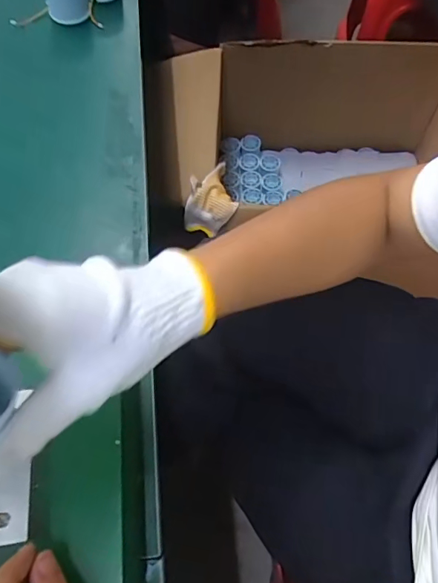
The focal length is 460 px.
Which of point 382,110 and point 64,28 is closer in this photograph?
point 64,28

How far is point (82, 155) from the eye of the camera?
522mm

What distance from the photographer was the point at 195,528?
3.601ft

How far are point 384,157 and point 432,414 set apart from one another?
1.036 m

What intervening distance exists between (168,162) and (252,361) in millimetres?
843

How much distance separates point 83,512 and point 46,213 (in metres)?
0.308

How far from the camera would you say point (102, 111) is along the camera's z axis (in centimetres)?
55.0

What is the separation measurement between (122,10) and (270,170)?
66.3 centimetres

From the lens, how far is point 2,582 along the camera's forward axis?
0.874 ft

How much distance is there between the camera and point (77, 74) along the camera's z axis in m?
0.570

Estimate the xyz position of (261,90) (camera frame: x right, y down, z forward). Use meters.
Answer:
(0.115, -0.539, 1.201)

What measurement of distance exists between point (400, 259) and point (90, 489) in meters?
0.301

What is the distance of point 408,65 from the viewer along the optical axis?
42.79 inches

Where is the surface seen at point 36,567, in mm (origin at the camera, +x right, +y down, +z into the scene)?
(-109, 166, 285)

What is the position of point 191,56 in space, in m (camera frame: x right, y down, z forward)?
(-0.064, -0.548, 1.045)

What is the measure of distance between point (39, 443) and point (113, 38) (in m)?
0.565

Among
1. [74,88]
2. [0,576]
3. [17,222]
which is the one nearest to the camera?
[0,576]

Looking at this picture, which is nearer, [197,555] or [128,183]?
[128,183]

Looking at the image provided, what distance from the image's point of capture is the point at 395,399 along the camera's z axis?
0.443 m

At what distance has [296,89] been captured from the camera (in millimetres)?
1192

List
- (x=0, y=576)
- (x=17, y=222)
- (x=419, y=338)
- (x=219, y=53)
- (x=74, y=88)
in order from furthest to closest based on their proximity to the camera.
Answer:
(x=219, y=53)
(x=74, y=88)
(x=17, y=222)
(x=419, y=338)
(x=0, y=576)

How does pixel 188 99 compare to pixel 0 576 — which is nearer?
pixel 0 576

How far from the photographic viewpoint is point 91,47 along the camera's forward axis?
602 millimetres
